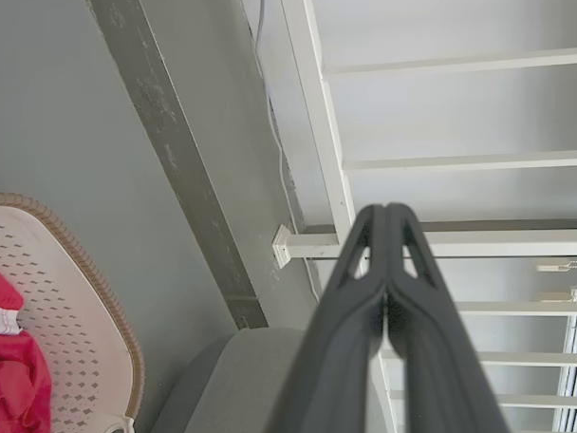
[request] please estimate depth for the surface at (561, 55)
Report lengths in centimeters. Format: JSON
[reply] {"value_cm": 62.1}
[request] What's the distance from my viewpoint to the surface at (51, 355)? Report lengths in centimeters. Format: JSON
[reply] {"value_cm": 53.1}
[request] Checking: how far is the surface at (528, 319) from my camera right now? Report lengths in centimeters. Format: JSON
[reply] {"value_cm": 111.3}
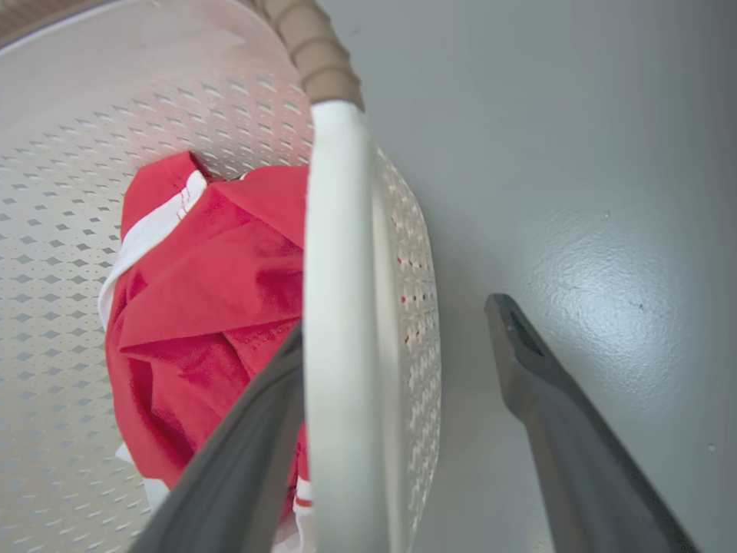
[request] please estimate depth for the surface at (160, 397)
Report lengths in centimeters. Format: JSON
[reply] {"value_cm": 17.0}
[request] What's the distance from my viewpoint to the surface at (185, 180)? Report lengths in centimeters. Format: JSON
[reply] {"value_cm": 19.1}
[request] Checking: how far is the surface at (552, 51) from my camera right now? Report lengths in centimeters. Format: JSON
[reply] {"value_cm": 18.3}
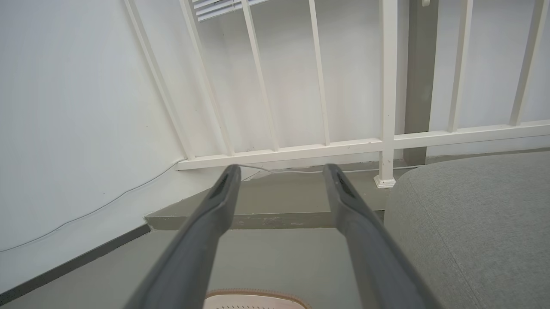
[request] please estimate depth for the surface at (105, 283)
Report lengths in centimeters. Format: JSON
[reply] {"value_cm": 70.1}
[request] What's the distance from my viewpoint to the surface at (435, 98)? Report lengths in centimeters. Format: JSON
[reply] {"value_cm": 77.3}
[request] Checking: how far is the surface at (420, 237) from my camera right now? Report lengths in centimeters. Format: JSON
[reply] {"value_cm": 31.1}
